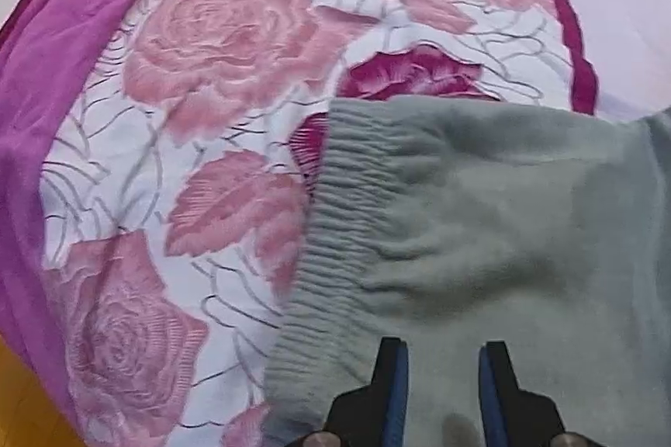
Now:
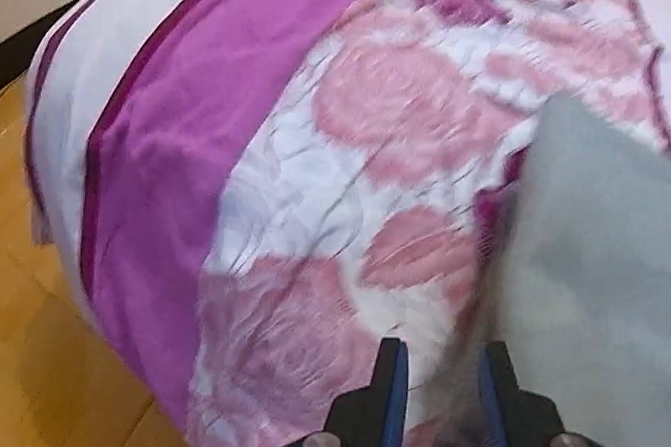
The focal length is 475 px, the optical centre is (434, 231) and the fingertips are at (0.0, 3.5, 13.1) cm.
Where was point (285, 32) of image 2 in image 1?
[104, 1]
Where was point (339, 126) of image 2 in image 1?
[145, 86]
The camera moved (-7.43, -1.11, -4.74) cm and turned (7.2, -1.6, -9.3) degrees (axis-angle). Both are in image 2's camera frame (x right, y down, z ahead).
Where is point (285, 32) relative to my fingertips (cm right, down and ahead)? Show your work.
Match in image 1: (104, 1)
Lens distortion: too large to triangulate
Estimated depth ~ 28.7 cm
Right of the camera ~ -10.0 cm
Down from the camera ~ -13.3 cm
From the fingertips = (right, down, depth) - fingertips = (-10.0, -13.3, 28.7) - (0.0, 3.5, 13.1) = (-10.0, -16.8, 15.6) cm
Between the fingers? no
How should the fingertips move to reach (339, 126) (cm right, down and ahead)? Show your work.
Match in image 1: (145, 86)
Lens distortion: too large to triangulate
Estimated depth ~ 26.1 cm
Right of the camera ~ -5.4 cm
Down from the camera ~ -5.9 cm
From the fingertips = (right, down, depth) - fingertips = (-5.4, -5.9, 26.1) - (0.0, 3.5, 13.1) = (-5.4, -9.4, 13.0) cm
Between the fingers? no
